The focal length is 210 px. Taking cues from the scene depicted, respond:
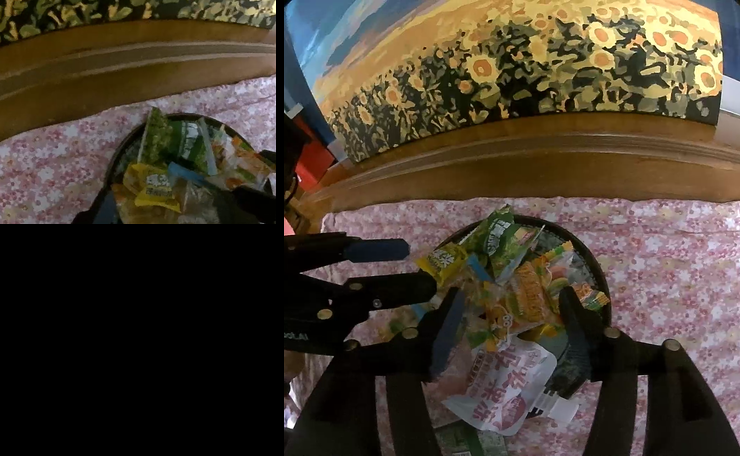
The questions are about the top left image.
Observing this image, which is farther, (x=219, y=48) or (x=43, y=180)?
(x=219, y=48)

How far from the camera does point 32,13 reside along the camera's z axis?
12.4 centimetres

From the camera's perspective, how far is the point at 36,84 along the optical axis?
0.13m

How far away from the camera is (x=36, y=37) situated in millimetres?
140

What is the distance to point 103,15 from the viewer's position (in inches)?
6.03

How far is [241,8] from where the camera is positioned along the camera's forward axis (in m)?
0.20

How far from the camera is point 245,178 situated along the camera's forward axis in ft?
0.47

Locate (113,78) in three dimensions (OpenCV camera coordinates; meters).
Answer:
(-0.019, -0.026, 0.157)

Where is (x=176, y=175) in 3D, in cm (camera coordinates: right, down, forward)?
(2.9, 4.9, 15.0)

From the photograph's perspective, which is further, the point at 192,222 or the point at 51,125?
the point at 51,125

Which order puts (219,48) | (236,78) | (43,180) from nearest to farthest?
(43,180) < (219,48) < (236,78)

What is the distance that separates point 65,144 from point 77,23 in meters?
0.10

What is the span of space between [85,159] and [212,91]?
154mm

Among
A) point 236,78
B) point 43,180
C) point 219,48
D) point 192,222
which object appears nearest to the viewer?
point 192,222

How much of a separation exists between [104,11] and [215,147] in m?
0.16

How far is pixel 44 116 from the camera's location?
15.3 cm

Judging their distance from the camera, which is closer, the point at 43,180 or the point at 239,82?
the point at 43,180

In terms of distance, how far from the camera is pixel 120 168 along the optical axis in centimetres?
16.5

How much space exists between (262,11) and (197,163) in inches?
8.49

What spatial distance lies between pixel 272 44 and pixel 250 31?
3.9 centimetres

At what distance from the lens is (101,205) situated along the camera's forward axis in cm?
9.3

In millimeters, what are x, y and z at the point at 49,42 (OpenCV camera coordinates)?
(-68, -54, 140)

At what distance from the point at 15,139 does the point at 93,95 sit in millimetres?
76
